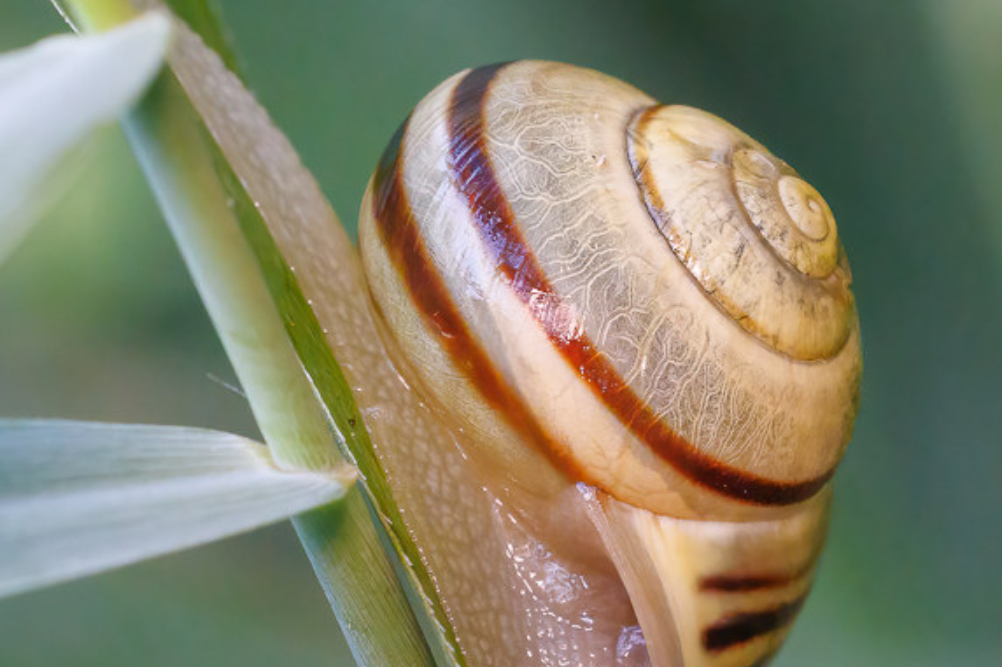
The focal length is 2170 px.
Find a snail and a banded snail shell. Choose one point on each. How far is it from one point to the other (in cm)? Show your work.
Snail: at (591, 464), depth ≈ 7.3 cm
Banded snail shell: at (629, 342), depth ≈ 7.1 cm
Difference in the image plane ≈ 0.4 cm
Depth difference = 7.3 - 7.1 = 0.2 cm
Total distance = √(difference in the image plane² + depth difference²) = √(0.4² + 0.2²) = 0.4 cm
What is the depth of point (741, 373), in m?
0.071
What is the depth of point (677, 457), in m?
0.072
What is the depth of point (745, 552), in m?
0.073
